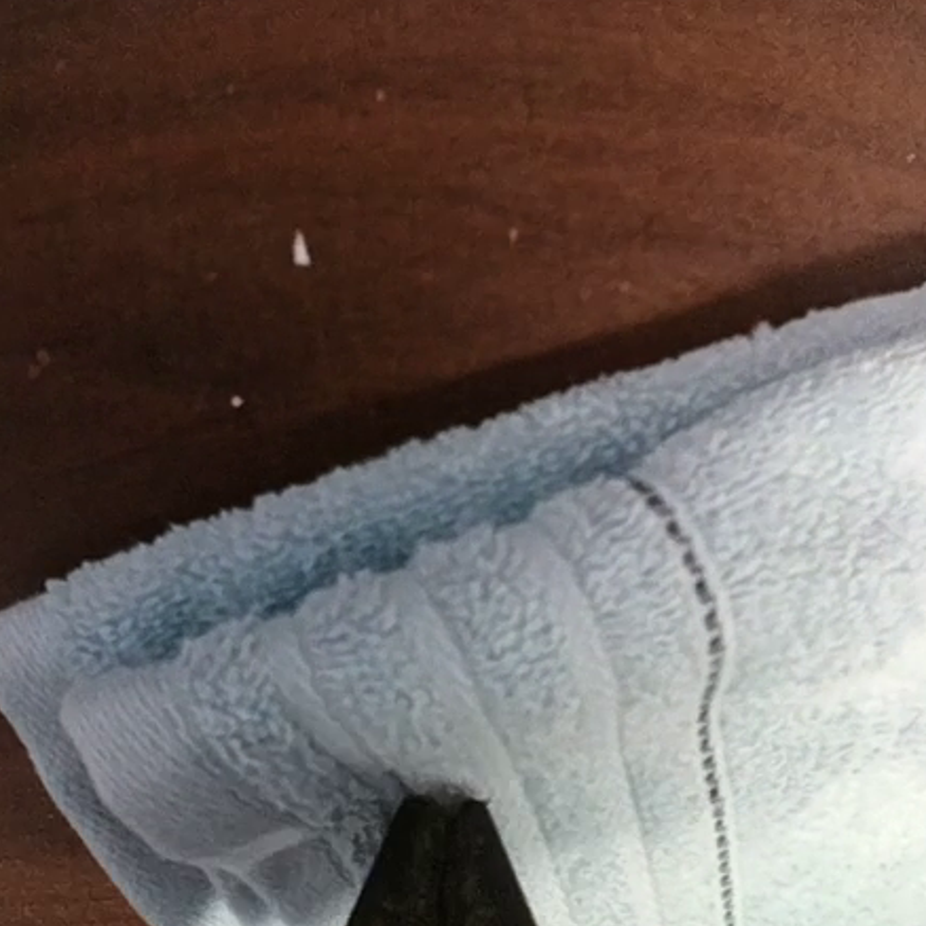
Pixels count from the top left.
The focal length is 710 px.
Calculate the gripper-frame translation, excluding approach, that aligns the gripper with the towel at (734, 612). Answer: Go 3.8 cm right and 3.4 cm up.
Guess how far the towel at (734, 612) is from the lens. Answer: Close to 8.6 cm.
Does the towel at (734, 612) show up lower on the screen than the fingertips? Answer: No.
